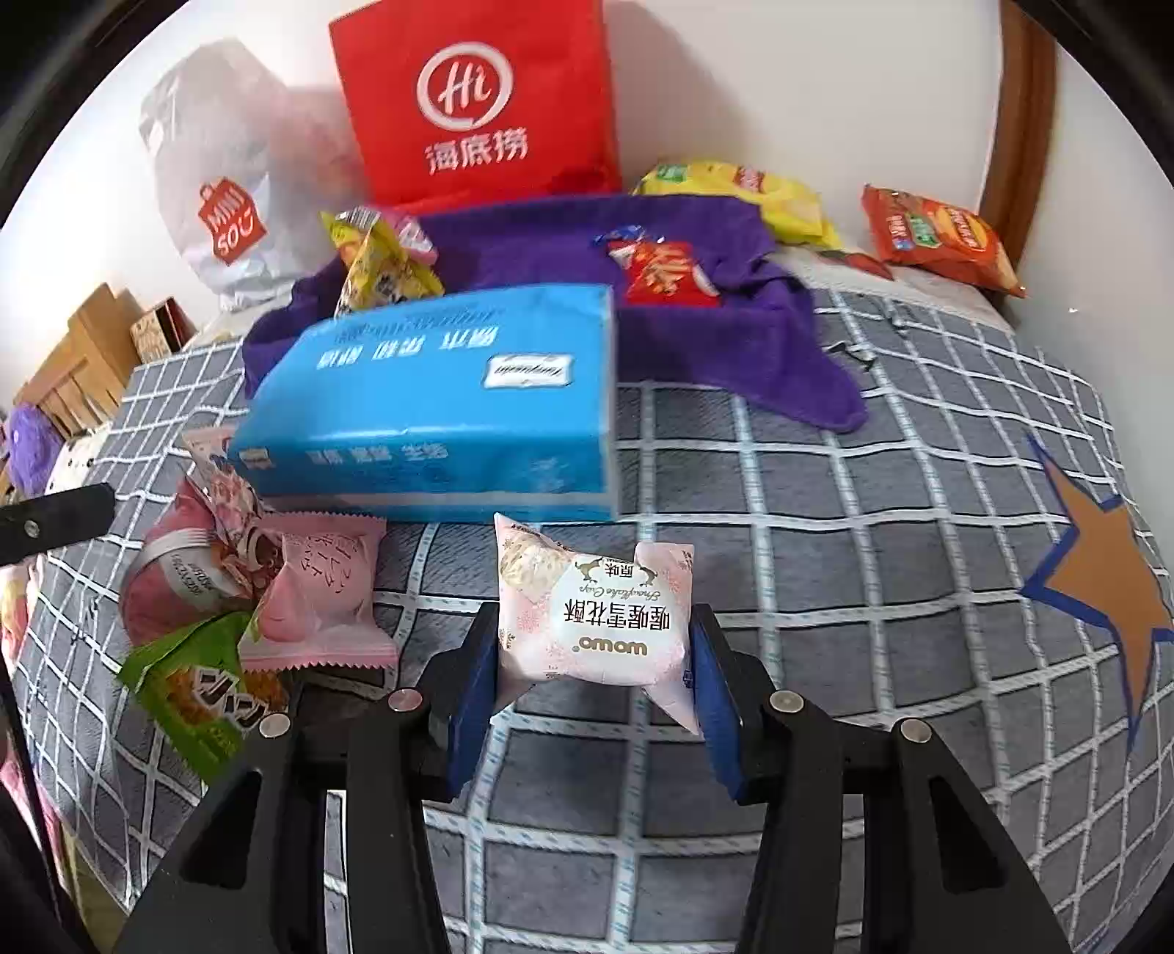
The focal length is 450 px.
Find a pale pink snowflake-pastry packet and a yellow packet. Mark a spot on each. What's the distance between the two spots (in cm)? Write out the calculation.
Pale pink snowflake-pastry packet: at (588, 617), depth: about 10.1 cm
Yellow packet: at (792, 210), depth: about 30.4 cm
Gap across the image: about 32.4 cm
Depth gap = 30.4 - 10.1 = 20.3 cm
Total distance = sqrt(gap across the image^2 + depth gap^2) = sqrt(32.4^2 + 20.3^2) = 38.2 cm
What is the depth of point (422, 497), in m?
0.156
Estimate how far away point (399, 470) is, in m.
0.142
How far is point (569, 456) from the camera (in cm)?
13.2
